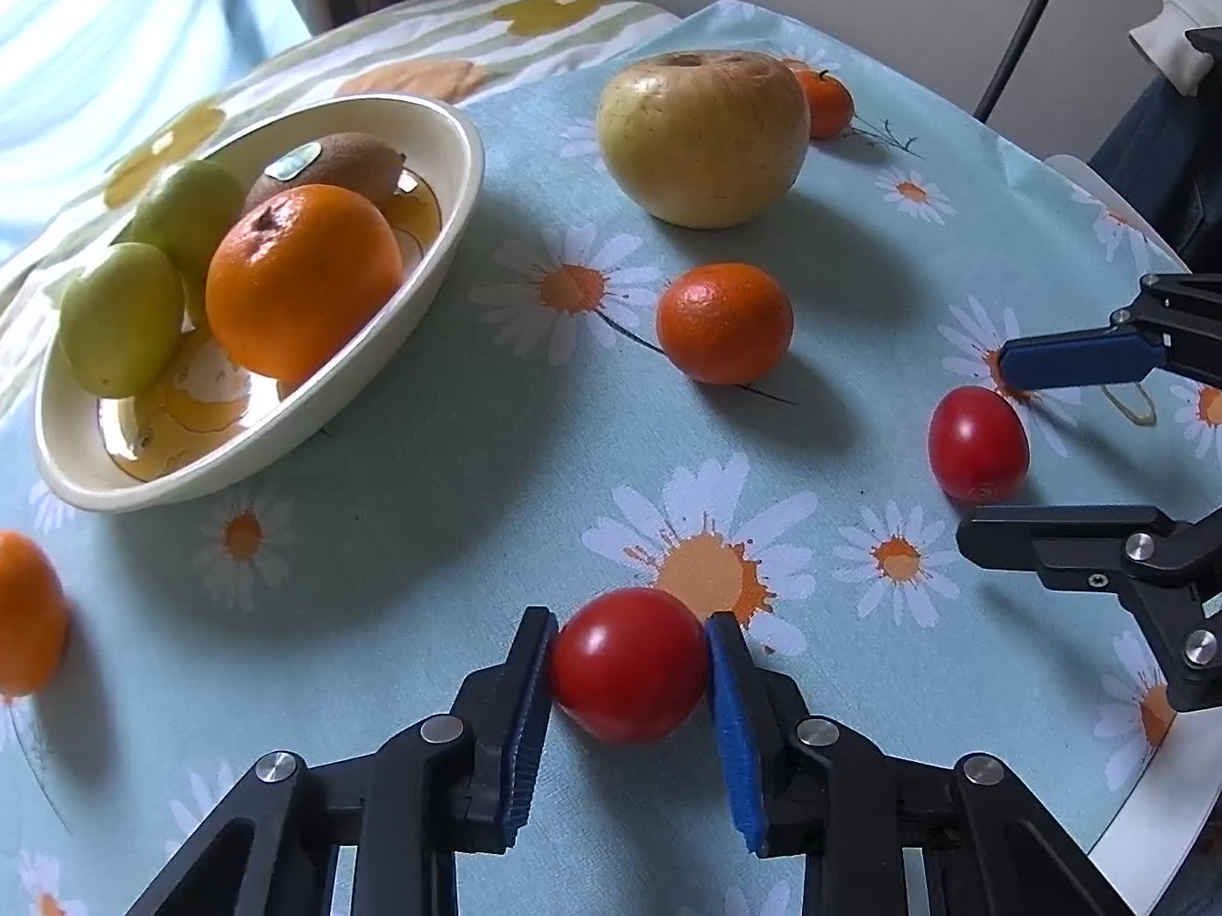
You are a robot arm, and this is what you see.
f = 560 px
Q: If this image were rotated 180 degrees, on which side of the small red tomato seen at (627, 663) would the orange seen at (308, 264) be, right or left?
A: Right
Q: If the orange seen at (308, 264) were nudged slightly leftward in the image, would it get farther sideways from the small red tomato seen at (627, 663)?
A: Yes
